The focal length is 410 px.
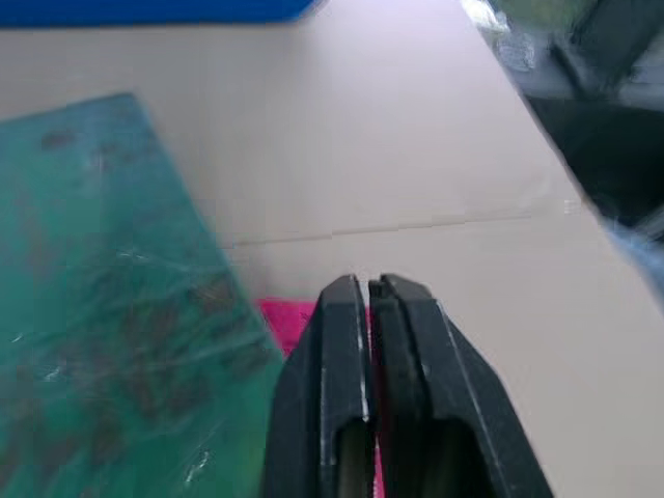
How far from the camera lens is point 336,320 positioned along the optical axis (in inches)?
2.83

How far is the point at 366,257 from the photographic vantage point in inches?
9.30

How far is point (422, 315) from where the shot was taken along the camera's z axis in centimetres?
7.2

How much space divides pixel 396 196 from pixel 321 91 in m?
0.108

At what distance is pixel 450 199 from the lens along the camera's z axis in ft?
0.897

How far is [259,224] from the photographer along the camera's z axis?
0.230m

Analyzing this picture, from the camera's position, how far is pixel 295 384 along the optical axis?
0.065 meters

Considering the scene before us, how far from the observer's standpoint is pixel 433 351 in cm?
6.5

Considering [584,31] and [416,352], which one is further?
[584,31]

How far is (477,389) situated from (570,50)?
1043mm

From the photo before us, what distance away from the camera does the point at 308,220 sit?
242mm

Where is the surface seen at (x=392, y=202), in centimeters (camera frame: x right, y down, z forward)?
(4.2, -3.0, 26.3)

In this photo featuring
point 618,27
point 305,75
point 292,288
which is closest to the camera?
point 292,288

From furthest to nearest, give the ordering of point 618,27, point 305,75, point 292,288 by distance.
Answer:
point 618,27, point 305,75, point 292,288

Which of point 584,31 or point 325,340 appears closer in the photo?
point 325,340

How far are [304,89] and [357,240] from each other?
0.138 m

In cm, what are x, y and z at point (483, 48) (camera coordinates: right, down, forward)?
(14.9, -19.2, 38.6)

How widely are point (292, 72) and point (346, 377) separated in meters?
0.300

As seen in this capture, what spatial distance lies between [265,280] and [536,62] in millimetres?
903

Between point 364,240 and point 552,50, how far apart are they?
0.889 metres

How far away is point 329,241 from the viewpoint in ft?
0.777

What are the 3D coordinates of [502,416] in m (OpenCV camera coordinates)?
(0.026, 0.025, 0.060)

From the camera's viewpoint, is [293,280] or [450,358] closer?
[450,358]
